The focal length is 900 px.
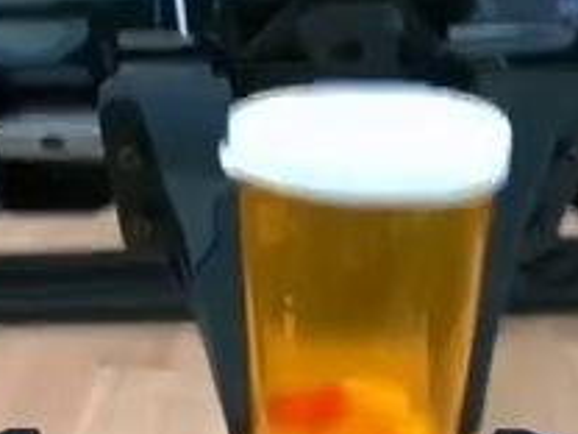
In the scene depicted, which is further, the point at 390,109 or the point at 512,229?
the point at 512,229

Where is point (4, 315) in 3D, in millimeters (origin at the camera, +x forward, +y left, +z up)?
(554, 182, -62)

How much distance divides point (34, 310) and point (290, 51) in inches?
15.60

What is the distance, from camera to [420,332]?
13.9 cm

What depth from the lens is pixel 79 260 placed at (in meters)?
0.59

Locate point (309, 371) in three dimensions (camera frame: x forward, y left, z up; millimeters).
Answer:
(143, -3, -25)

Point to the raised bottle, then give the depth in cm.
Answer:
(362, 296), 13.5 cm

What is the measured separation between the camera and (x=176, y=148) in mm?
193

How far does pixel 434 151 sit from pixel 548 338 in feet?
1.38

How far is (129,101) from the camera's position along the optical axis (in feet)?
0.64

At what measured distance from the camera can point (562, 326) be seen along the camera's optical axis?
20.94 inches

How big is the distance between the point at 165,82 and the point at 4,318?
1.314ft

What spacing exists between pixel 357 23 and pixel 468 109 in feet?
0.20

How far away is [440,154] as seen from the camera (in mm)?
130

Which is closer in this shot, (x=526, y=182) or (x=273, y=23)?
(x=526, y=182)

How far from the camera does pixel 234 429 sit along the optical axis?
0.539 feet

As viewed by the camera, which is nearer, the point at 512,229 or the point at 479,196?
the point at 479,196

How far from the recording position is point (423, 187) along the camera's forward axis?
12.7 centimetres
